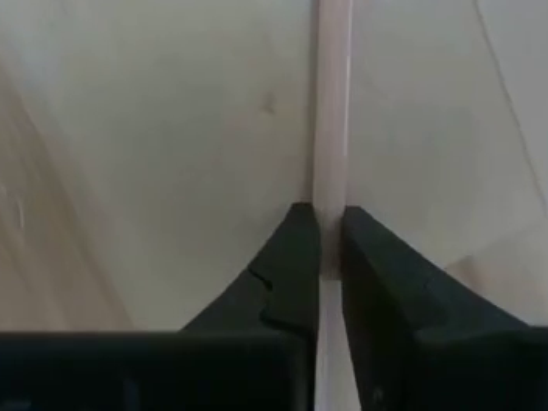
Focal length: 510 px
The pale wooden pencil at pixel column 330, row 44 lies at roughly 0.09 m from the camera.
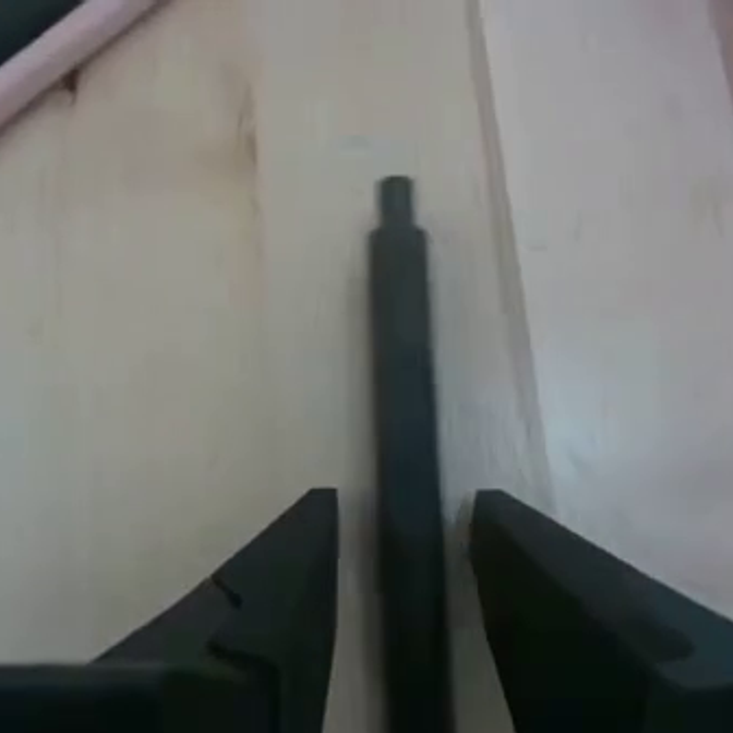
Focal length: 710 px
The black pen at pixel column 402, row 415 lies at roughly 0.10 m from the camera.
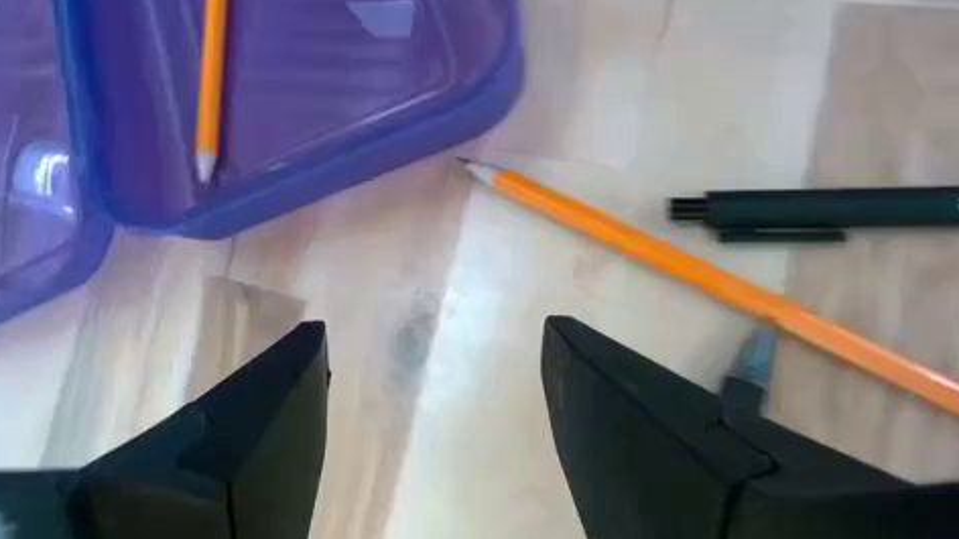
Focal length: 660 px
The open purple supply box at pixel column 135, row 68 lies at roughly 0.24 m from the camera.
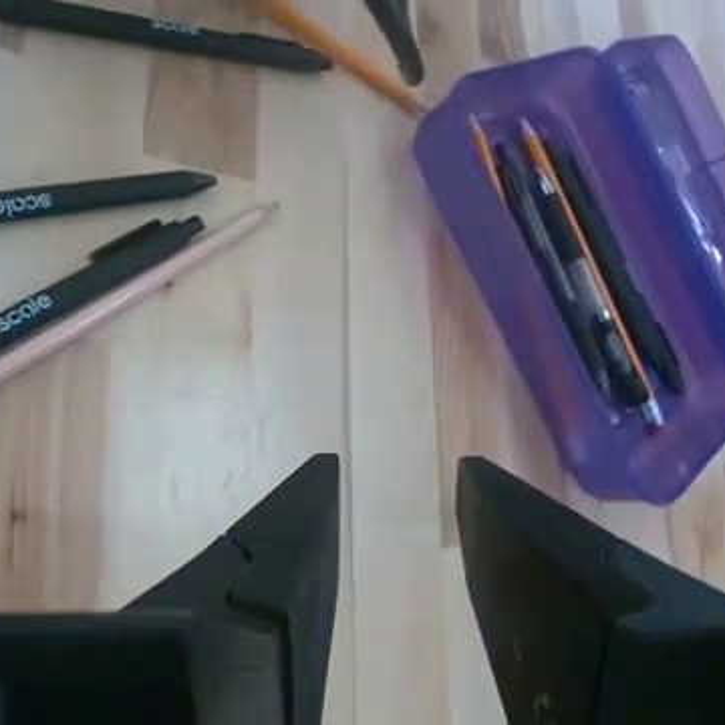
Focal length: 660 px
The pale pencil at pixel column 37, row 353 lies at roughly 0.21 m from the camera.
